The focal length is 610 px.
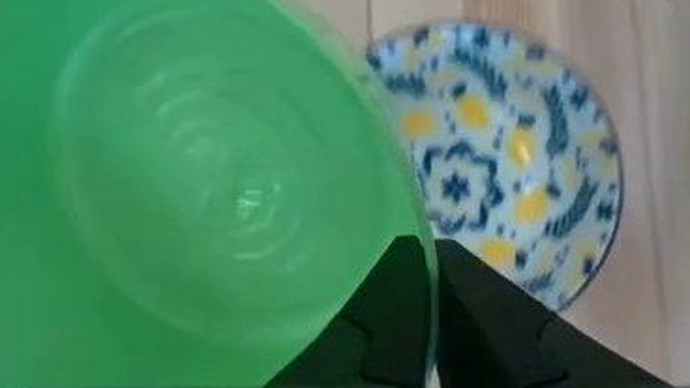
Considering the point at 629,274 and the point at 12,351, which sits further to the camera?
the point at 629,274

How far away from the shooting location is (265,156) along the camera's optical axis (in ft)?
0.467

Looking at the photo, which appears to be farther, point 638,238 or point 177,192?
point 638,238

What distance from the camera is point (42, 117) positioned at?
0.475 feet

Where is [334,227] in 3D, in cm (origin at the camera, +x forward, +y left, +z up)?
(14.2, 0.2, -0.8)

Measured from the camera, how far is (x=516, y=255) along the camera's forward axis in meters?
0.253

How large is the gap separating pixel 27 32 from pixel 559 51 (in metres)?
0.223

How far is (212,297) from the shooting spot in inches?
6.15

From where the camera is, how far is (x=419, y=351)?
0.068 m

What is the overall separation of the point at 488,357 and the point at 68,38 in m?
0.113

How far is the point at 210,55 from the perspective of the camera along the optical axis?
0.133 meters

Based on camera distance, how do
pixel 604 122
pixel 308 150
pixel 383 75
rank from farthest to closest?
pixel 383 75 > pixel 604 122 > pixel 308 150

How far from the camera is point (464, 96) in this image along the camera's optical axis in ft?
0.856

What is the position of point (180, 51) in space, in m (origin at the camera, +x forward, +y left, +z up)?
(0.134, 0.036, 0.032)

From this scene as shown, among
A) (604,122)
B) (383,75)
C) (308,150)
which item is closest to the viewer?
(308,150)

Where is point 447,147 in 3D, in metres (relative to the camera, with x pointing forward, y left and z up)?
(0.271, -0.046, 0.021)

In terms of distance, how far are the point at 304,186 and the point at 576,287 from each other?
0.396 ft

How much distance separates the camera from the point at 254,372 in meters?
0.150

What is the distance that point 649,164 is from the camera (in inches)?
10.35

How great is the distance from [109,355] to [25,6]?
3.23 inches

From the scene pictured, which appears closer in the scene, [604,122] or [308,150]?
[308,150]

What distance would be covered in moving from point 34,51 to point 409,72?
0.151 meters

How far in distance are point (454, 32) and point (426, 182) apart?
7.1 cm
